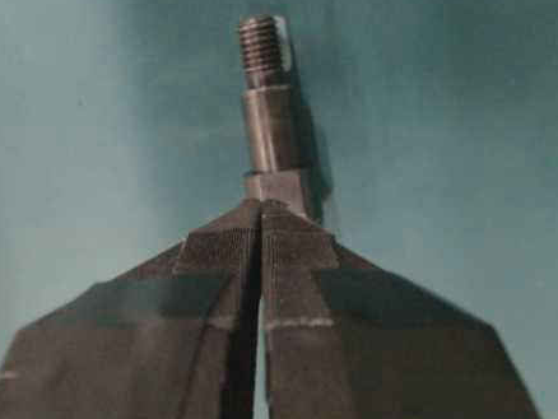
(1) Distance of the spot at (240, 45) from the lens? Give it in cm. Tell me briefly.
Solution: The camera sees the spot at (240, 45) at a depth of 23.3 cm.
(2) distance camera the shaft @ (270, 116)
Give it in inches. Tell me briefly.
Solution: Looking through the camera, the shaft @ (270, 116) is about 8.9 in away.
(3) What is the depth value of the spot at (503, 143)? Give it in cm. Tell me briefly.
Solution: From where the picture was taken, the spot at (503, 143) is about 24.2 cm away.
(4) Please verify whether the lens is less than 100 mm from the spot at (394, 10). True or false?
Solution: false
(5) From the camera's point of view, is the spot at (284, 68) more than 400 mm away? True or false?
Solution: false
